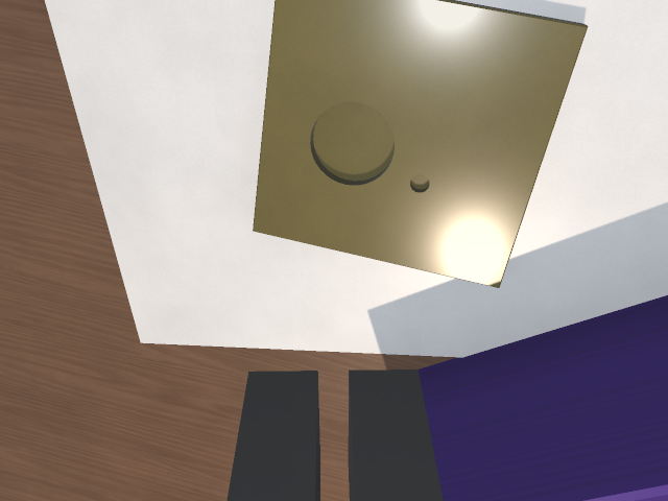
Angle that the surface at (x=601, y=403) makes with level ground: 90°
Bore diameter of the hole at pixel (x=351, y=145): 3.2 centimetres
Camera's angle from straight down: 29°
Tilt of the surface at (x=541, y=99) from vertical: 90°
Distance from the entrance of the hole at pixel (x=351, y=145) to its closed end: 0.5 centimetres
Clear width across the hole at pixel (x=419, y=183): 0.7 centimetres
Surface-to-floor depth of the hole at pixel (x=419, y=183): 0.4 centimetres
